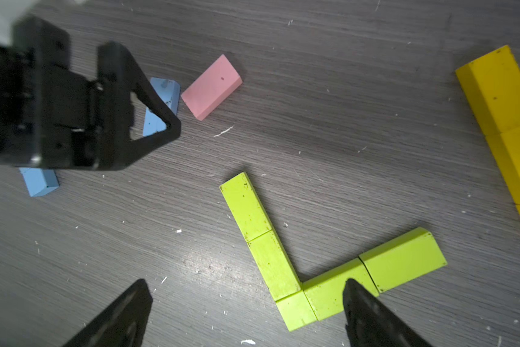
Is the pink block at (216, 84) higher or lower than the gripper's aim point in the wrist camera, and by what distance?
Up 2.7 in.
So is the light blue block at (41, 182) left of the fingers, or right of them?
Left.
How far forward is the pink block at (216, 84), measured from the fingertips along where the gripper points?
6.4 in.
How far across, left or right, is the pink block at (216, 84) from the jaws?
Left 1.5 in.
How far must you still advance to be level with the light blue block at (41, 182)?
6.2 in.
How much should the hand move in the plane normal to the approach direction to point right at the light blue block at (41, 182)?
Left 10.3 in, down 1.5 in.
